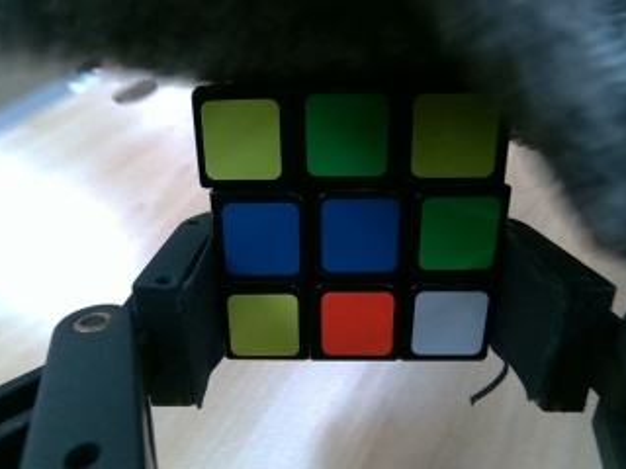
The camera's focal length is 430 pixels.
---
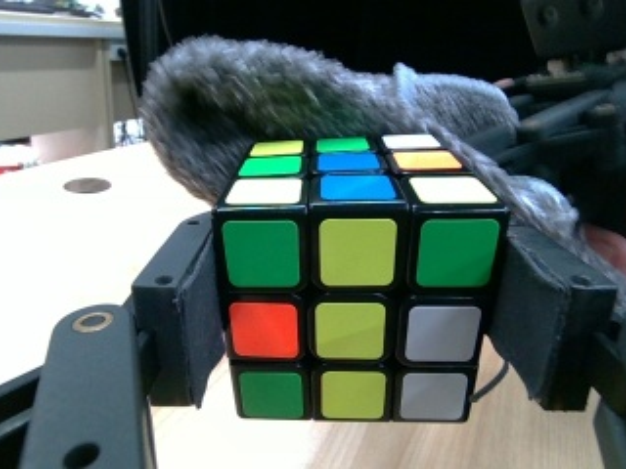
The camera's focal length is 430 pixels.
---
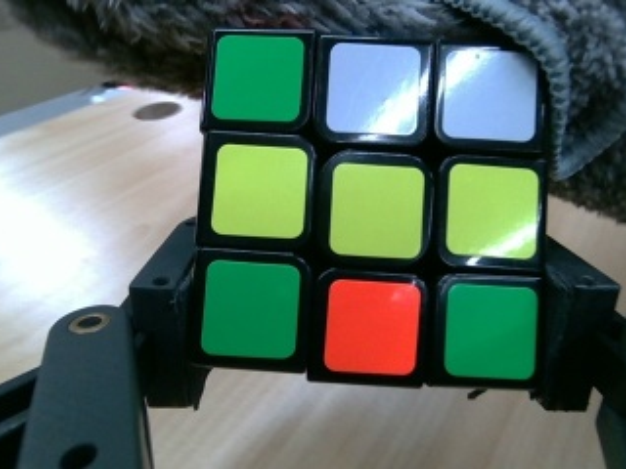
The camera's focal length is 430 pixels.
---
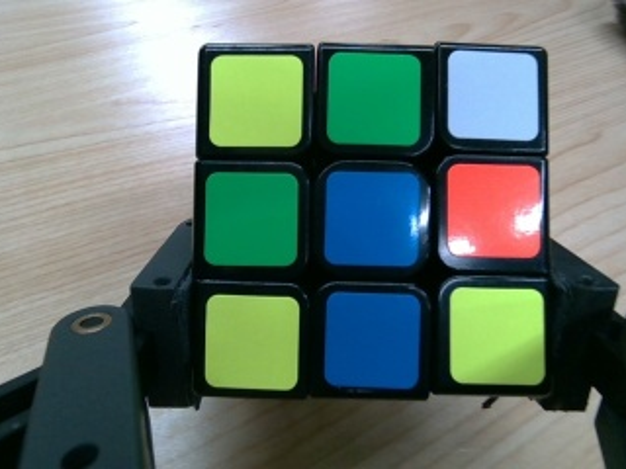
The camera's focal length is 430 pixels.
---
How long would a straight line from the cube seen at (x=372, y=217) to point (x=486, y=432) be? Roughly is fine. It's about 8 centimetres.
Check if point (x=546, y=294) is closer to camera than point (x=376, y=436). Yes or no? Yes
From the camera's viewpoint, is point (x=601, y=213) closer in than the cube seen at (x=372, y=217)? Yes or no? No
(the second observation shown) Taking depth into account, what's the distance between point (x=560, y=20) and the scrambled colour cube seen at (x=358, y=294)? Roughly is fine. About 17 centimetres.
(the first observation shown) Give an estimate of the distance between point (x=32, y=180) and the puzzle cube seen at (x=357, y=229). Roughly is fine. They're about 36 centimetres apart.
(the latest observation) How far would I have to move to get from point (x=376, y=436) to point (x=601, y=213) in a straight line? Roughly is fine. Best guess: 12 centimetres.
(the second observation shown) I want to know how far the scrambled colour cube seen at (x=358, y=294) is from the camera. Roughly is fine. 8 centimetres, roughly.
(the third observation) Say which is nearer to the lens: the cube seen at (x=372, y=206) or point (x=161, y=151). The cube seen at (x=372, y=206), I think.
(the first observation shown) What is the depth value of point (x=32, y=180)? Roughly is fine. It's 34 centimetres away.
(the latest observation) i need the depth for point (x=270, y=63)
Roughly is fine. That's 7 centimetres.
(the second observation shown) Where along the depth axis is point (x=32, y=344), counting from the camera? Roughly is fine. Estimated at 25 centimetres.
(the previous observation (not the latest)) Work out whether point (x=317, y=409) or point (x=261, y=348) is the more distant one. Point (x=317, y=409) is further away.
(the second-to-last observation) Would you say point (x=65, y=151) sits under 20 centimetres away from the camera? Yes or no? No
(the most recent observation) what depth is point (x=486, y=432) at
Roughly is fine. Point (x=486, y=432) sits about 11 centimetres away.
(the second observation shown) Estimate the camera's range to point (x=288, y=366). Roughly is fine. Roughly 9 centimetres.
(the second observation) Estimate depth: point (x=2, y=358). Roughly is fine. The camera is 24 centimetres from point (x=2, y=358).
